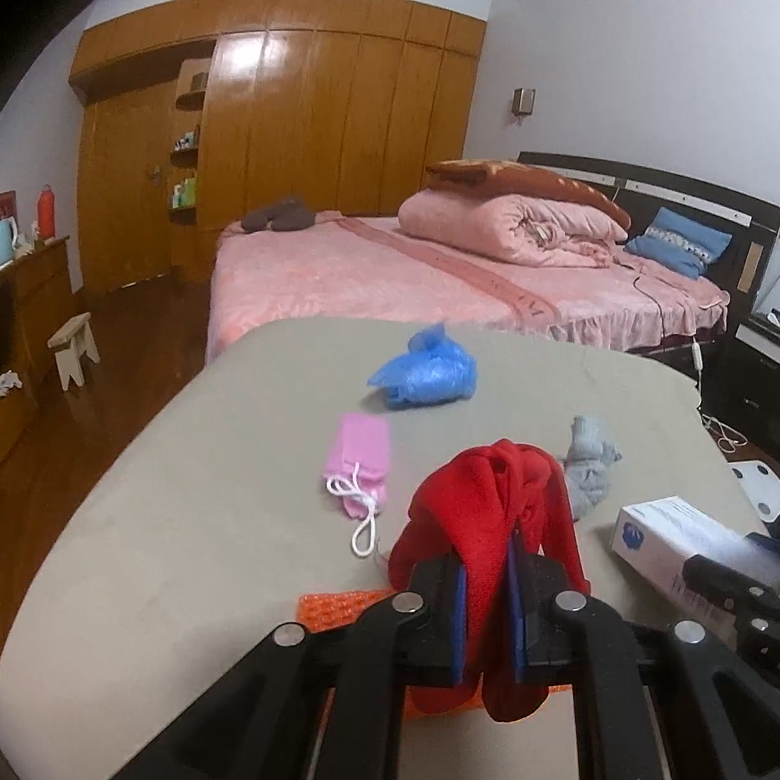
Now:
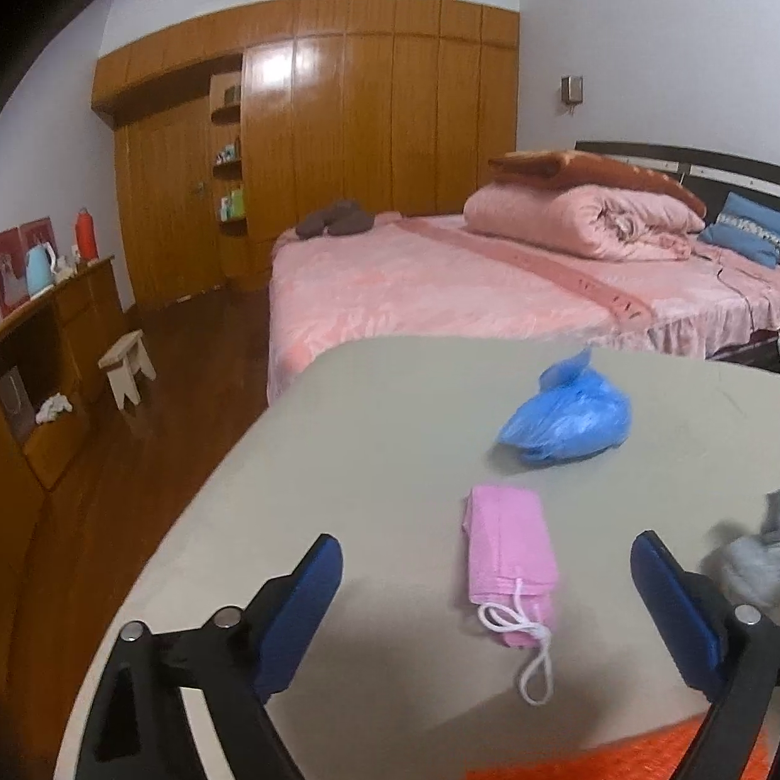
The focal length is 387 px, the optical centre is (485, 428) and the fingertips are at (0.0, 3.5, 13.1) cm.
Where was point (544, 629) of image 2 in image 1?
[370, 498]
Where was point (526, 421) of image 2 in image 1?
[388, 371]
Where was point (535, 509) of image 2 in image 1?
[382, 427]
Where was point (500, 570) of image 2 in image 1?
[346, 458]
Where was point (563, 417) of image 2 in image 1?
[414, 369]
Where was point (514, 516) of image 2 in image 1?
[366, 430]
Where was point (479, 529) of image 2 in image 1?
[339, 437]
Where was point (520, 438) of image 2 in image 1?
[382, 383]
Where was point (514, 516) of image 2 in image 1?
[365, 430]
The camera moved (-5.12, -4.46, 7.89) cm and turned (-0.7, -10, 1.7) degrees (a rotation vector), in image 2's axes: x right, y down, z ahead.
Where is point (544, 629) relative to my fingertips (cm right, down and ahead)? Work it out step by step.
In image 1: (370, 498)
Lens distortion: too large to triangulate
Depth ≈ 14.9 cm
Right of the camera ≈ 2.5 cm
Down from the camera ≈ 8.7 cm
From the fingertips = (right, down, depth) - fingertips = (2.5, 8.7, 14.9) - (0.0, 3.5, 13.1) = (2.5, 5.2, 1.8) cm
Between the fingers? no
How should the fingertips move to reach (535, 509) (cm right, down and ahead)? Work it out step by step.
In image 1: (382, 427)
Lens distortion: small
Without the rotation = (382, 427) rotated by (0.7, 10, -1.7) degrees = (452, 424)
Disparity in y = 424 - 509 = -85 px
Pixels from centre = 424 - 428 = -4 px
Depth = (focal length * move down - pixels from centre * move ahead) / disparity = (387 * (-4.46) - (-4) * 7.89) / (-85) = (-1726.02 - (-31.56)) / (-85) = -1694.46 / (-85) = 19.9 cm
Right of the camera = (x - centre x) * depth / focal length = (535 - 485) * 19.9 / 387 = 2.6 cm
Down from the camera = (y - centre y) * depth / focal length = (509 - 428) * 19.9 / 387 = 4.2 cm
From the fingertips = (right, down, depth) - fingertips = (2.6, 4.2, 19.9) - (0.0, 3.5, 13.1) = (2.6, 0.7, 6.8) cm
Between the fingers? no
